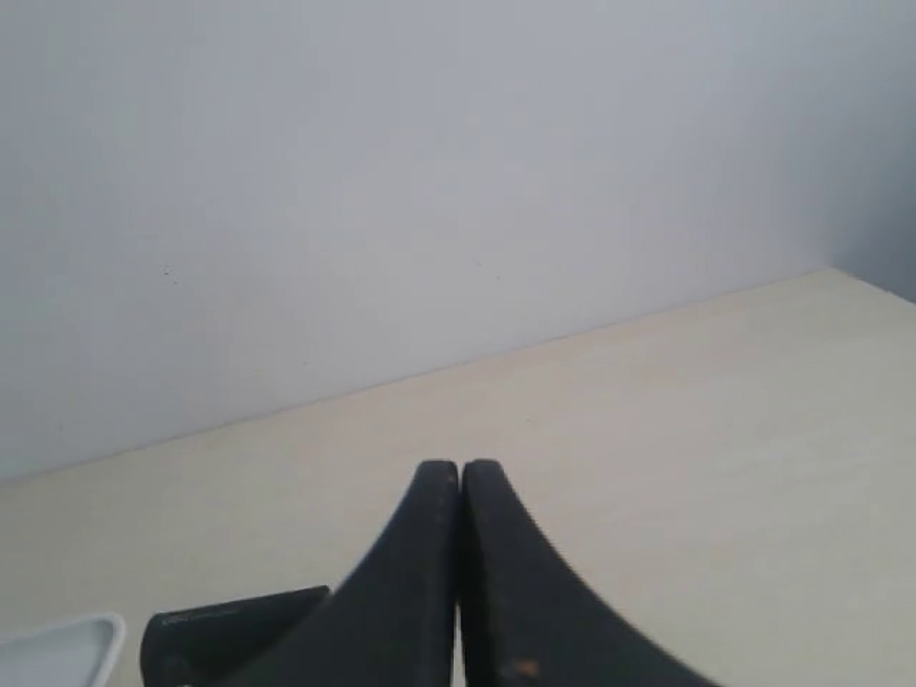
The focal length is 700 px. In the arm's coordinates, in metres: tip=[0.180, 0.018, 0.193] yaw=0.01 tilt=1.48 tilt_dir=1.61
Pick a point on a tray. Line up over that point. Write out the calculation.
Tray: pixel (57, 651)
Going straight down, the gripper lands: below the image
Gap right in the image ~ -0.307 m
Gap up in the image ~ 0.211 m
Image right, in the arm's axes = (cos(yaw), sin(yaw)) = (cos(0.01), sin(0.01)) = (1.000, 0.010)
Image up, in the arm's axes = (-sin(yaw), cos(yaw)) = (-0.010, 1.000)
Move = gap right * image right + gap up * image up = -0.307 * (1.000, 0.010) + 0.211 * (-0.010, 1.000) = (-0.309, 0.208) m
New position = tip + move = (0.180, 0.018) + (-0.309, 0.208) = (-0.129, 0.226) m
Distance to move = sqrt((-0.309)**2 + 0.208**2) = 0.372 m
Already lined up (within 0.02 m)? 0.372 >= 0.02, so no
